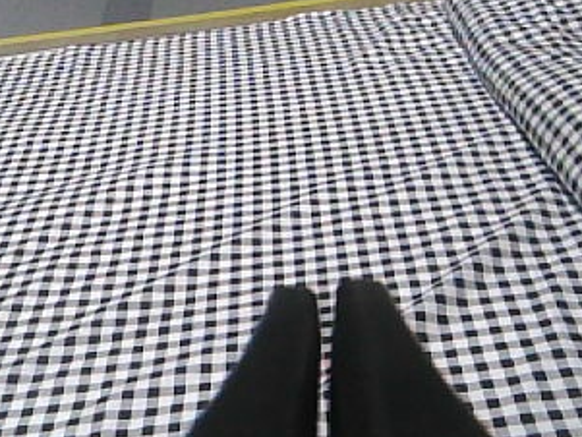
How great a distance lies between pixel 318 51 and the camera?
4.550ft

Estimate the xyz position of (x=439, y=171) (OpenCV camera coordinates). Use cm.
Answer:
(16.2, -5.1, 103.6)

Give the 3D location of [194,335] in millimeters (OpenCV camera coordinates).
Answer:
(-82, 99, 840)

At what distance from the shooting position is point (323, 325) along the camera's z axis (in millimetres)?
93

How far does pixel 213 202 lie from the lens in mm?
1057

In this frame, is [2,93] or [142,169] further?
[2,93]

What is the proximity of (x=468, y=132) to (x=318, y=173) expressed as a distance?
0.632 ft

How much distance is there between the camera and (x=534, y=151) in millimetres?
1031

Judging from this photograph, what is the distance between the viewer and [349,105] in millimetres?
1219

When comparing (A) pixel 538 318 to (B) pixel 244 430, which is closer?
(B) pixel 244 430

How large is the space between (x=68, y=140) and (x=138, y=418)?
0.558 meters

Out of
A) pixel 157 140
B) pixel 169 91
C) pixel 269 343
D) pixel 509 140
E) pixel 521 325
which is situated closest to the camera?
pixel 269 343

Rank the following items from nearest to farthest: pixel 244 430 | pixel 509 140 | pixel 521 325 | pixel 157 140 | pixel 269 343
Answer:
pixel 244 430
pixel 269 343
pixel 521 325
pixel 509 140
pixel 157 140

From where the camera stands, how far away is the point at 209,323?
85.3cm

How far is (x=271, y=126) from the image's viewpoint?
1183 mm

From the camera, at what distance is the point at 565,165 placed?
0.941 meters

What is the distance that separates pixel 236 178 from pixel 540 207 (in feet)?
1.109

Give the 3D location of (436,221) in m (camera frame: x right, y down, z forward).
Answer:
(0.143, 0.003, 0.944)

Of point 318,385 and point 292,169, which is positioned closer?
point 318,385

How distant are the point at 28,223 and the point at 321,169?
0.333 metres

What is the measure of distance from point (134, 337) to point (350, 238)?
0.730 ft

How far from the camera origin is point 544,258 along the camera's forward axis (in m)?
0.865

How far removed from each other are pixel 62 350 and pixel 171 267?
125 millimetres
